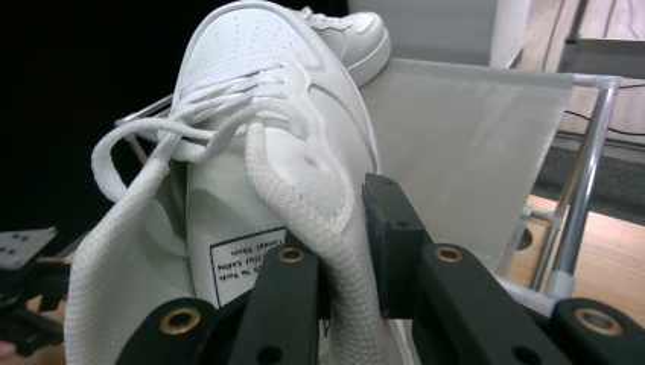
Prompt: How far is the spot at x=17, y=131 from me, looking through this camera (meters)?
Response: Approximately 0.949 meters

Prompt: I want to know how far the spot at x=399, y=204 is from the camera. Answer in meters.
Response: Approximately 0.088 meters

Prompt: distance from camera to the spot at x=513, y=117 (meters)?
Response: Approximately 0.290 meters

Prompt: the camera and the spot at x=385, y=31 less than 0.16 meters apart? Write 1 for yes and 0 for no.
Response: 0

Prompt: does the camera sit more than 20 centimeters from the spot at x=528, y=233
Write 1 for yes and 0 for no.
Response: 1

